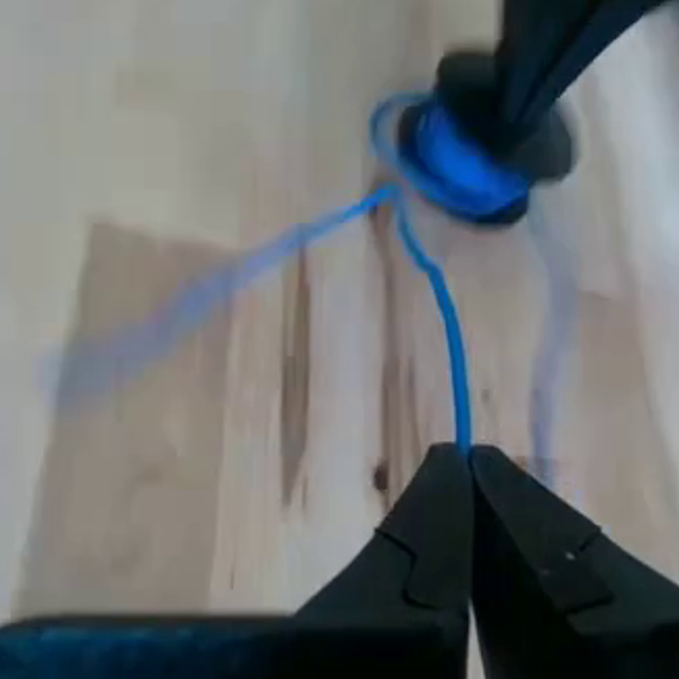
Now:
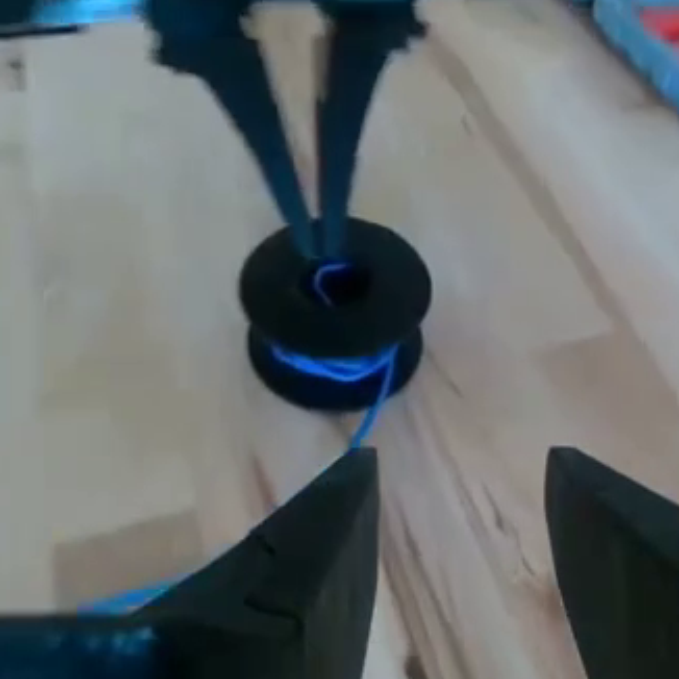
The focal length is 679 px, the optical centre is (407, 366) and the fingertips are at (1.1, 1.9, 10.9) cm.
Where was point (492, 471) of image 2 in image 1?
[492, 354]
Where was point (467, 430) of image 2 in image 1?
[485, 311]
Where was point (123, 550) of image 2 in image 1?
[161, 262]
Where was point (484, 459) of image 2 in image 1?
[490, 341]
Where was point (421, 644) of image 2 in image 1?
[392, 455]
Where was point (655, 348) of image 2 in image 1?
[647, 332]
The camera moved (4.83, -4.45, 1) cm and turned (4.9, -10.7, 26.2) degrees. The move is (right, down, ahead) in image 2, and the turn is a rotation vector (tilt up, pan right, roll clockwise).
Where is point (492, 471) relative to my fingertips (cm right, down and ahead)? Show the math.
Match in image 1: (492, 354)
Lens distortion: small
Corrected for the turn = (492, 354) rotated by (-4.9, 10.7, -26.2) degrees = (619, 344)
Disparity in x = 619 - 492 = 127 px
Pixels from centre = 619 - 407 = 212 px
Depth = (focal length × move right - pixels from centre × move ahead) / disparity = (679 × 4.83 - 212 × 1) / 127 = (3279.57 - 212) / 127 = 3067.57 / 127 = 24.2 cm
Right of the camera = (x - centre x) × depth / focal length = (492 - 407) × 24.2 / 679 = 3.0 cm
Down from the camera = (y - centre y) × depth / focal length = (471 - 366) × 24.2 / 679 = 3.7 cm
From the fingertips = (right, down, depth) - fingertips = (3.0, 3.7, 24.2) - (1.1, 1.9, 10.9) = (1.9, 1.8, 13.3) cm
Would the fingertips close on that exact spot? no
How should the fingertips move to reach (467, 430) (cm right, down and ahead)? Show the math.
Match in image 1: (485, 311)
Lens distortion: small
Corrected for the turn = (485, 311) rotated by (-4.9, 10.7, -26.2) degrees = (592, 308)
Disparity in x = 592 - 467 = 125 px
Pixels from centre = 592 - 407 = 185 px
Depth = (focal length × move right - pixels from centre × move ahead) / disparity = (679 × 4.83 - 185 × 1) / 125 = (3279.57 - 185) / 125 = 3094.57 / 125 = 24.8 cm
Right of the camera = (x - centre x) × depth / focal length = (467 - 407) × 24.8 / 679 = 2.2 cm
Down from the camera = (y - centre y) × depth / focal length = (430 - 366) × 24.8 / 679 = 2.3 cm
From the fingertips = (right, down, depth) - fingertips = (2.2, 2.3, 24.8) - (1.1, 1.9, 10.9) = (1.1, 0.4, 13.9) cm
Would the fingertips close on that exact spot? no
